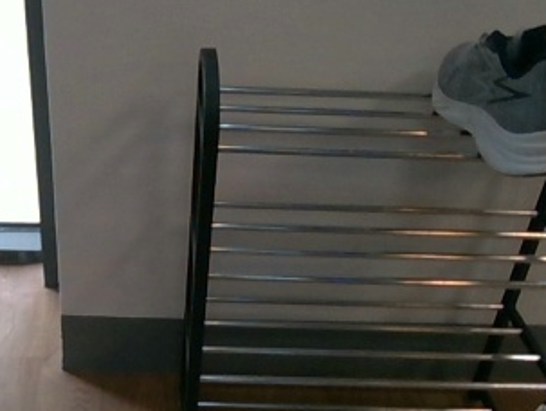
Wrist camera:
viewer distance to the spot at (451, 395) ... 44.8 inches.
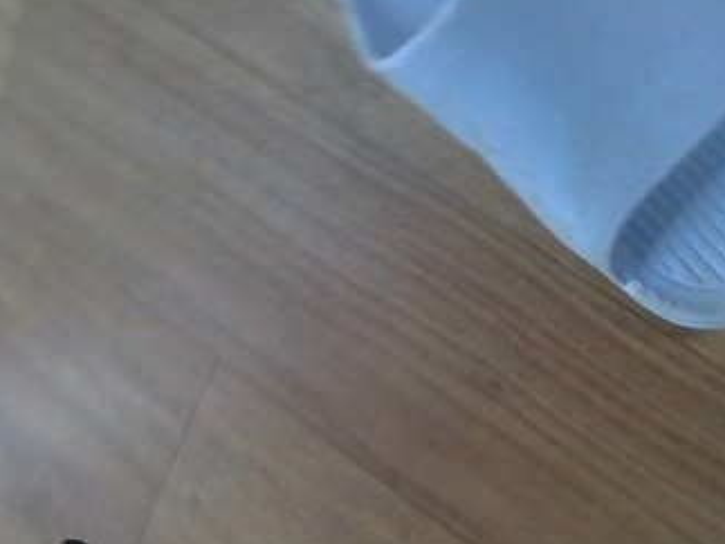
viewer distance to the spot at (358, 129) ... 12.1 inches.
